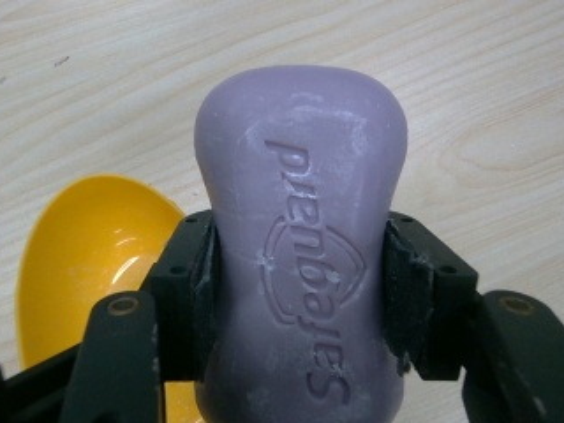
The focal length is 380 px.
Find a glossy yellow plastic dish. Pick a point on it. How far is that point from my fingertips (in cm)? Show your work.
Where the fingertips would meet: pixel (297, 237), depth ≈ 11.4 cm
Glossy yellow plastic dish: pixel (104, 228), depth ≈ 15.6 cm
Ahead = object depth − fingertip depth = 15.6 − 11.4 = 4.2 cm
Right of the fingertips ≈ -7.5 cm
Down from the fingertips ≈ -0.1 cm
Straight-line distance = √(ahead² + right² + down²) = √(4.2² + (-7.5)² + (-0.1)²) = 8.6 cm
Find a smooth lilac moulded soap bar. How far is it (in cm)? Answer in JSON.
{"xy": [302, 127], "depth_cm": 8.0}
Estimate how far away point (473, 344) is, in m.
0.068
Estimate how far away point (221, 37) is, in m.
0.219
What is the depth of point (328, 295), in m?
0.082
